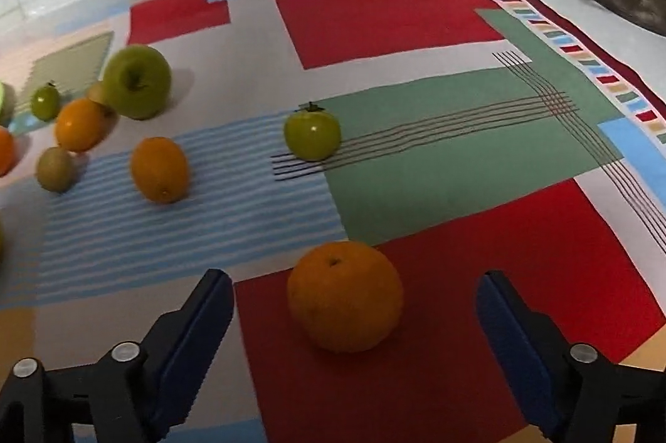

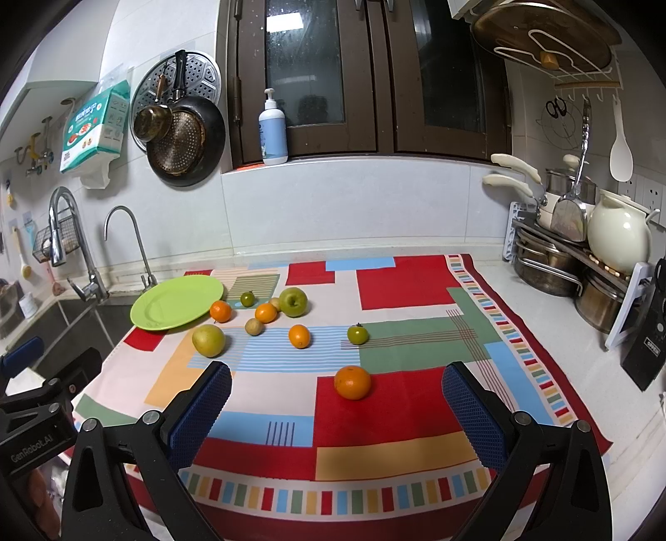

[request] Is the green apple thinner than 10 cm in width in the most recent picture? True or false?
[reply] True.
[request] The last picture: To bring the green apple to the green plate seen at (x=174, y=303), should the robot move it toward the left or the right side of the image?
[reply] Left.
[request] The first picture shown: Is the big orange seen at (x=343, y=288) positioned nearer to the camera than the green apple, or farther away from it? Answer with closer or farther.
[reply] Closer.
